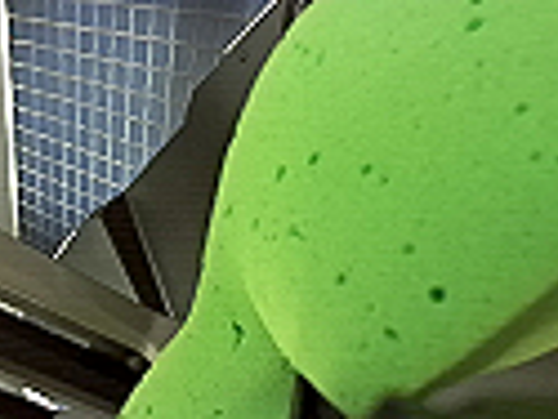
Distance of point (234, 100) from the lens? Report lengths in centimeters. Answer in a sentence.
The estimated depth of point (234, 100) from the camera is 35.5 cm.

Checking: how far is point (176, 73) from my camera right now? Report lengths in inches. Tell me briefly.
Point (176, 73) appears at a camera distance of 28.0 in.

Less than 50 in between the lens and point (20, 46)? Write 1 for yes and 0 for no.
1

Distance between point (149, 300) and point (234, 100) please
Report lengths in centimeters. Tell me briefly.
Between point (149, 300) and point (234, 100), the distance is 27.0 cm.

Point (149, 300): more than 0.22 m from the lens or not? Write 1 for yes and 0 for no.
1

